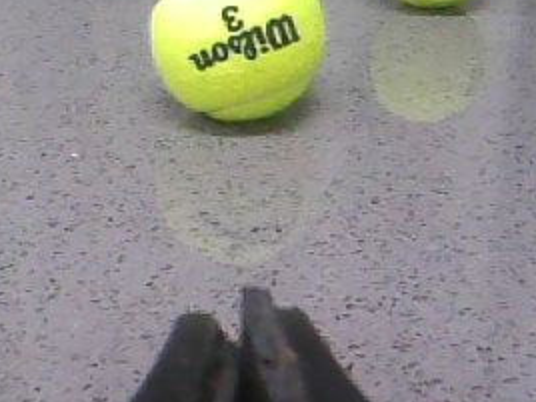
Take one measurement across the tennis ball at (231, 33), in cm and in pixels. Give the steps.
Actual size ~ 6.6 cm
Opposite edges: (151, 33), (325, 33)
Apparent size = 325 - 151 = 174 px
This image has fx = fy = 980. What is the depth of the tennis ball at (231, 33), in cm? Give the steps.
Distance from the camera = focal length * actual size / apparent size = 980 * 6.6 / 174 = 37.2 cm
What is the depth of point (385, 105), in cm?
40.6
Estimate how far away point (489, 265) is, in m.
0.291
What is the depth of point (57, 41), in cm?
48.7
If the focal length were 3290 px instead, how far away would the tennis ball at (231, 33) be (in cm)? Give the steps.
Distance from the camera = focal length * actual size / apparent size = 3290 * 6.6 / 174 = 124.8 cm
